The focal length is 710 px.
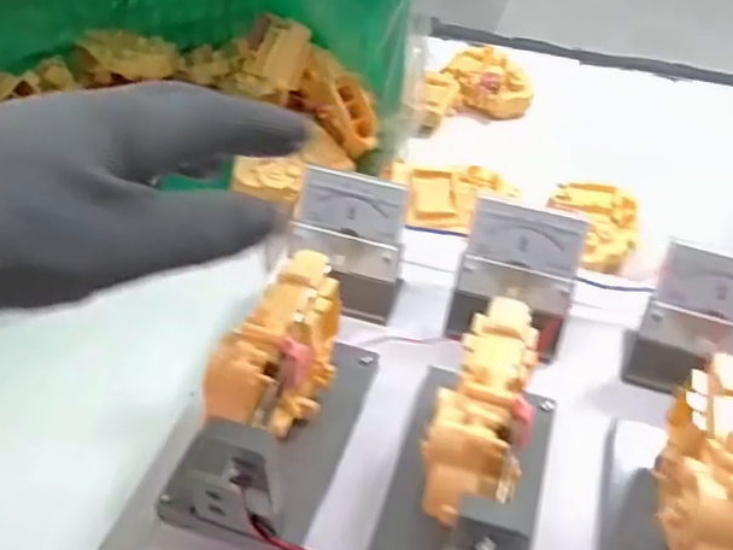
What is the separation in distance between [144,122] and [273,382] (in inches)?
5.07

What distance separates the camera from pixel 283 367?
0.983ft

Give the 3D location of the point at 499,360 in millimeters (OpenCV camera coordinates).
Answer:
(57, 36, 302)

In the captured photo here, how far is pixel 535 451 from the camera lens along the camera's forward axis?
0.355 meters

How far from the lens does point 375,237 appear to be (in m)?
0.395

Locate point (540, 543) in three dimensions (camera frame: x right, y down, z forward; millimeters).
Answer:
(79, 121, 321)

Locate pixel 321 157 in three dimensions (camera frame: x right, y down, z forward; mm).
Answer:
(-37, -95, 577)

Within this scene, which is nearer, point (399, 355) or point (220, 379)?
point (220, 379)

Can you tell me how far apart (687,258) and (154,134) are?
27.8 cm

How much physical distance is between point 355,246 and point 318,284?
0.071 meters

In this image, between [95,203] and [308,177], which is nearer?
[95,203]

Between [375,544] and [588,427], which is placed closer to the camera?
[375,544]

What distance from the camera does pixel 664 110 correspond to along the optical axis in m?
0.744

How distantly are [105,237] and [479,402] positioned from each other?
157mm

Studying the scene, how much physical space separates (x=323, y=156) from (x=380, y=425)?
273 mm

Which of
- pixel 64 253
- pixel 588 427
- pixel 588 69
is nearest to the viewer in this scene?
pixel 64 253

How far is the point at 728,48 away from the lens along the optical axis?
0.866m

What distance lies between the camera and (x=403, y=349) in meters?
0.396

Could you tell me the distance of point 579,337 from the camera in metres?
0.416

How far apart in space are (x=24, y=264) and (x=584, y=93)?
0.682 metres

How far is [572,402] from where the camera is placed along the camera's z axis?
0.385 metres

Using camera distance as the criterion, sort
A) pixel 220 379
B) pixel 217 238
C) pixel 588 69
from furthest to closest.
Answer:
pixel 588 69
pixel 220 379
pixel 217 238

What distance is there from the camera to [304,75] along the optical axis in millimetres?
581
